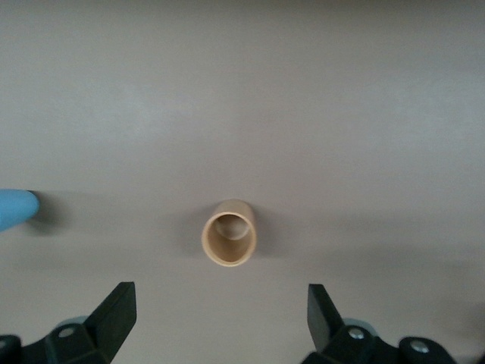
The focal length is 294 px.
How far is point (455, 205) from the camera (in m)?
0.546
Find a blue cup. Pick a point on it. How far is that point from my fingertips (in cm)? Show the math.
Where the fingertips would meet: at (224, 289), depth ~ 16.4 cm
Blue cup: at (16, 208), depth ~ 50.9 cm
Forward = object depth - fingertip depth = 50.9 - 16.4 = 34.5 cm
Right of the fingertips ~ -38.9 cm
Down from the fingertips ~ -1.5 cm
Total distance = sqrt(forward**2 + right**2 + down**2) = sqrt(34.5**2 + (-38.9)**2 + (-1.5)**2) = 52.0 cm
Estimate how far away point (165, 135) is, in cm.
54.1
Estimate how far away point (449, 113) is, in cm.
52.7
